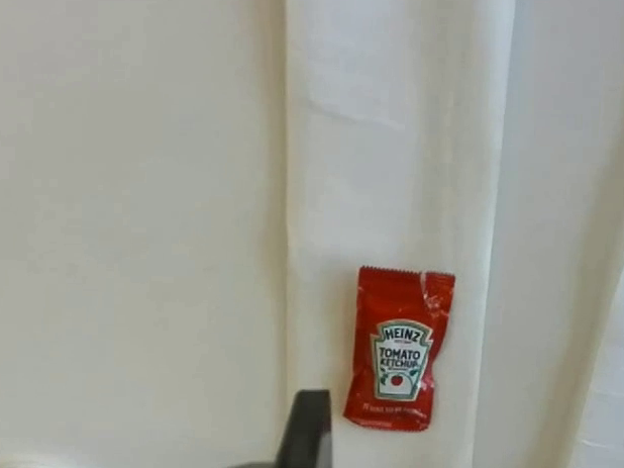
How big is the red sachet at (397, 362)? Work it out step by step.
Actual size ≈ 7.0 cm
Endpoints: (390, 430), (407, 272)
Size in pixels = √((407 - 390)² + (430 - 272)²) = 159 px
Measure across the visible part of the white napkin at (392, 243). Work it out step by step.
Actual size ≈ 8.0 cm
Endpoints: (288, 238), (490, 249)
Size in pixels = √((490 - 288)² + (249 - 238)²) = 202 px
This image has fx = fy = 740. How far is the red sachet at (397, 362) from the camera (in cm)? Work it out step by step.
Distance = focal length × actual size / size in pixels = 740 × 7.0 / 159 = 32.6 cm
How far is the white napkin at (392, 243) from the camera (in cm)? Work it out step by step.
Distance = focal length × actual size / size in pixels = 740 × 8.0 / 202 = 29.3 cm
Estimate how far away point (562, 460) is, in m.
0.329
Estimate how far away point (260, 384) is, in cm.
31.4
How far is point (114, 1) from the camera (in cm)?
26.5
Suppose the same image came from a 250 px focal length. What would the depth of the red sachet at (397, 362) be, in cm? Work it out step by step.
Distance = focal length × actual size / size in pixels = 250 × 7.0 / 159 = 11.0 cm
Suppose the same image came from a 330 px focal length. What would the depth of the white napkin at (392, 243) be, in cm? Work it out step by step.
Distance = focal length × actual size / size in pixels = 330 × 8.0 / 202 = 13.1 cm
